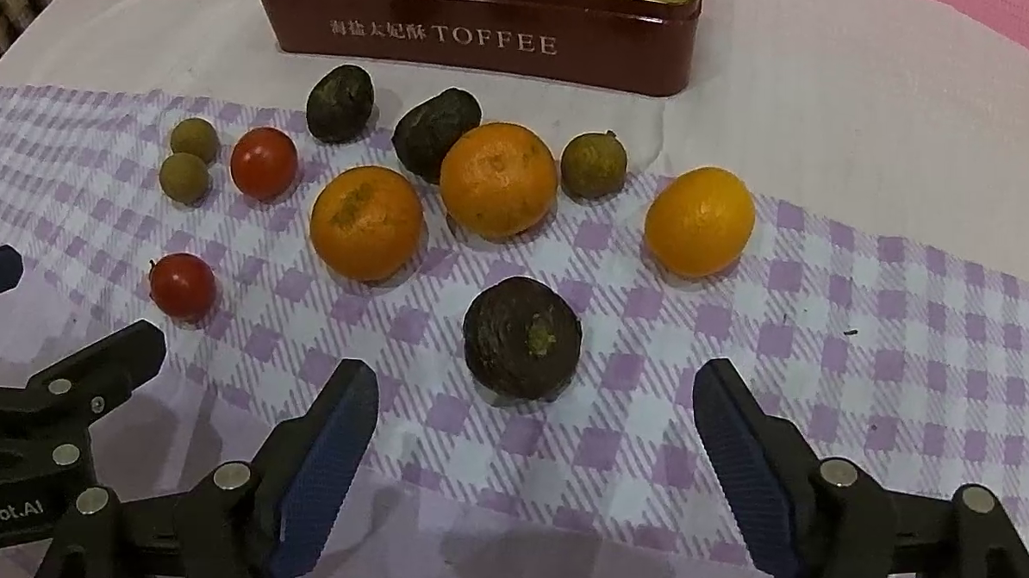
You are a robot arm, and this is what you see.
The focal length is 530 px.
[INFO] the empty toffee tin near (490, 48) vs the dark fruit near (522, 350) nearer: The dark fruit
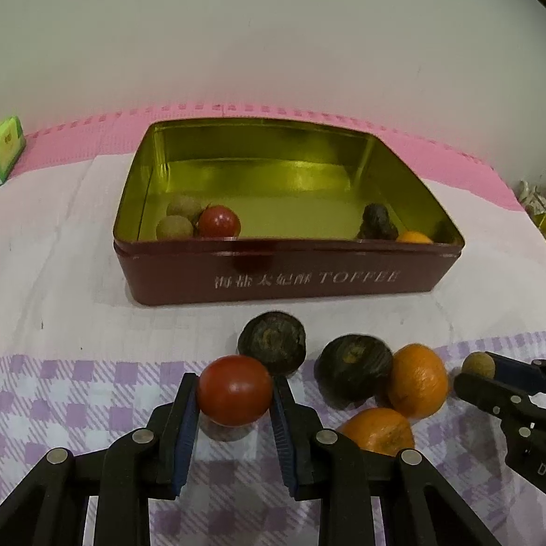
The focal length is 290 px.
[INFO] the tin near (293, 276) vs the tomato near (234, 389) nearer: The tomato
